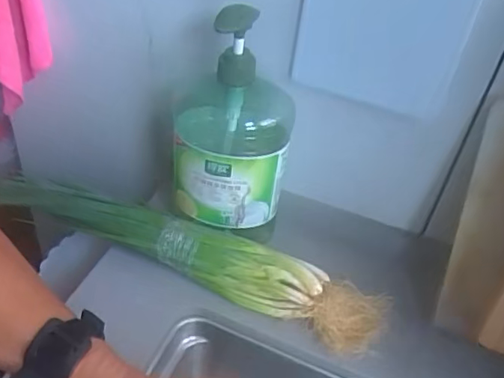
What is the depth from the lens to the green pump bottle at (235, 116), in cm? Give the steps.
Edge pixels: (255, 7), (211, 226)
Real size across the line of sight ≈ 23.2 cm
Apparent size = √((255 - 211)² + (226 - 7)²) = 223 px
Focal length ≈ 540 px
Depth = focal length × real size / apparent size = 540 × 23.2 / 223 = 56.2 cm
